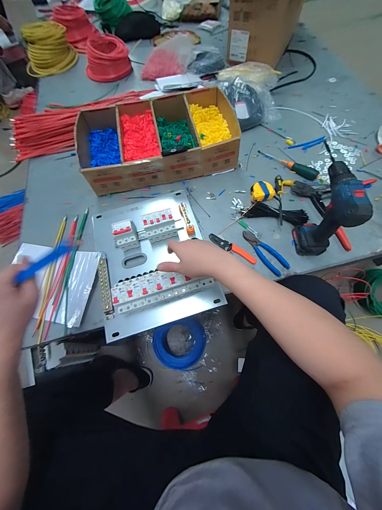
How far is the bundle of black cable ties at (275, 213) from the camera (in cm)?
60.0
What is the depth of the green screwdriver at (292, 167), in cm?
68.7
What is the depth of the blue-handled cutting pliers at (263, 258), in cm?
56.2
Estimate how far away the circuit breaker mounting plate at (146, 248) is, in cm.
55.1
